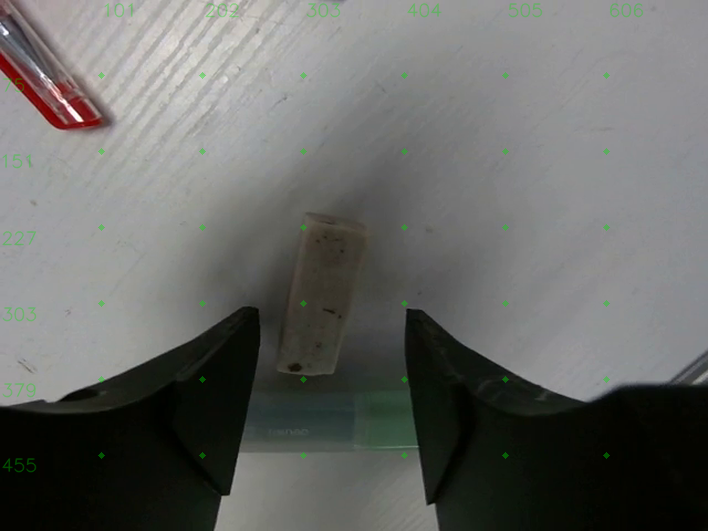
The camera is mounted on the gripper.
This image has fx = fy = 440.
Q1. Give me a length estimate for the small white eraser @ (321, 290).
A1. roughly 55 mm

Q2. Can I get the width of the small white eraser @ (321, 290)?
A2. roughly 20 mm

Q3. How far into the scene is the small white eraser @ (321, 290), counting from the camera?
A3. roughly 140 mm

